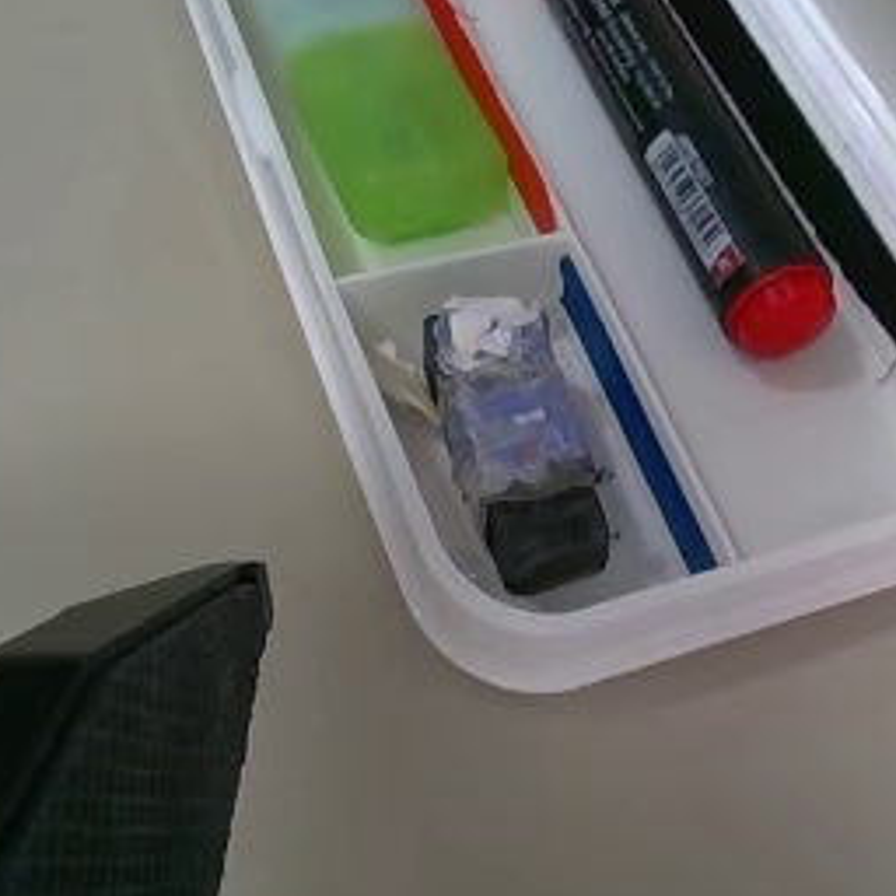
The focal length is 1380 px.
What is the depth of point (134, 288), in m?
0.210
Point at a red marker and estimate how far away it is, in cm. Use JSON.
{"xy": [659, 89], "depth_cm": 22.5}
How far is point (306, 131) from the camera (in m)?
0.222
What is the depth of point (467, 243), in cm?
21.7
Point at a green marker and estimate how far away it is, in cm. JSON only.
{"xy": [341, 43], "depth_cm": 22.1}
